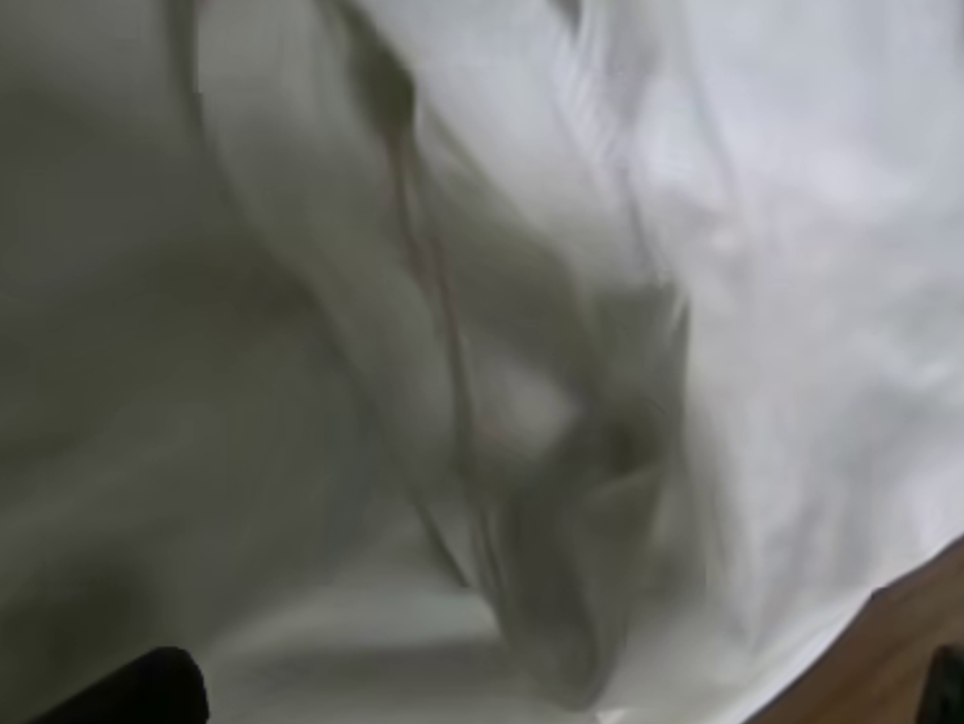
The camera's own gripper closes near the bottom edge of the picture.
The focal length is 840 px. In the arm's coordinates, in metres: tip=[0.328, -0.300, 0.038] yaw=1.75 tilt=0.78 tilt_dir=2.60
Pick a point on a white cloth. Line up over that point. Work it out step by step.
White cloth: pixel (292, 506)
Going straight down, the gripper lands at: (399, 633)
Offset right in the picture: about -0.017 m
Offset up in the picture: about 0.019 m
Picture right, in the arm's axes = (cos(yaw), sin(yaw)) = (cos(1.75), sin(1.75)) = (-0.178, 0.984)
Picture up, in the arm's axes = (-sin(yaw), cos(yaw)) = (-0.984, -0.178)
Move = offset right * picture right + offset up * picture up = -0.017 * (-0.178, 0.984) + 0.019 * (-0.984, -0.178) = (-0.016, -0.020) m
Goal = tip + move = (0.328, -0.300) + (-0.016, -0.020) = (0.312, -0.320) m
Length of the move = sqrt((-0.016)^2 + (-0.020)^2) = 0.026 m
Lined up before the move (within 0.02 m)? 0.026 >= 0.02, so no
